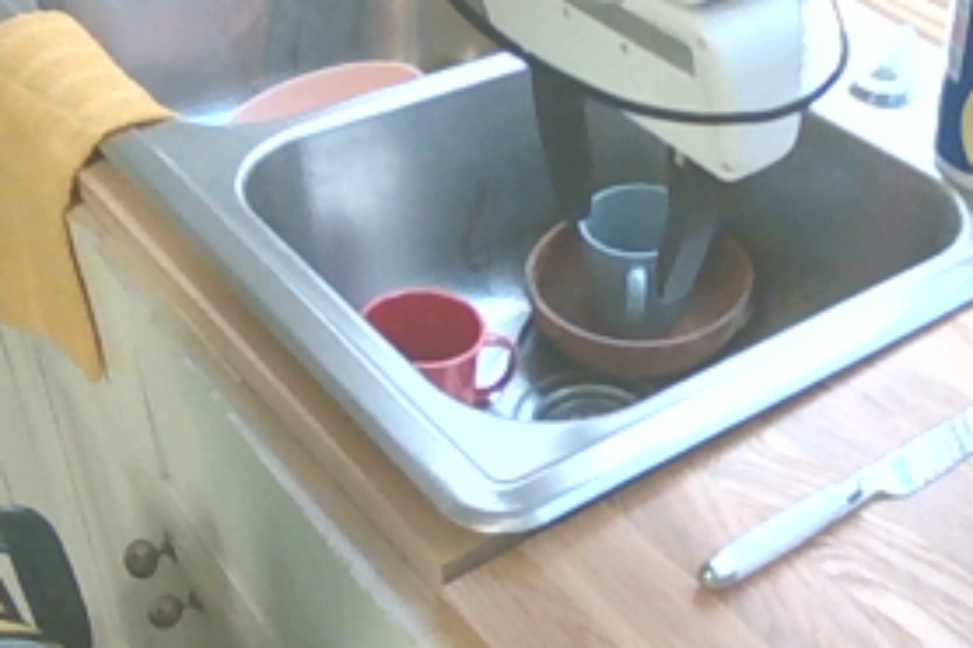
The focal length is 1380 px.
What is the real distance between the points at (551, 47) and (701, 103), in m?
0.114
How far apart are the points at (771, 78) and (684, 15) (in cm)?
4.4
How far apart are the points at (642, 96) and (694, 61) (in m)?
0.043
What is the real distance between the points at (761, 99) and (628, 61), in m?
0.077
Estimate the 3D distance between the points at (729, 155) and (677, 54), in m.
0.050
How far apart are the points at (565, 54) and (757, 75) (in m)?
0.130
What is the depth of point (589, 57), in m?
0.638
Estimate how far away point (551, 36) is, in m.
0.660
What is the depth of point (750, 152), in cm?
57.1
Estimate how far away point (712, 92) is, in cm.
56.9
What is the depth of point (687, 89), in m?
0.583
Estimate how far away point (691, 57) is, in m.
0.577
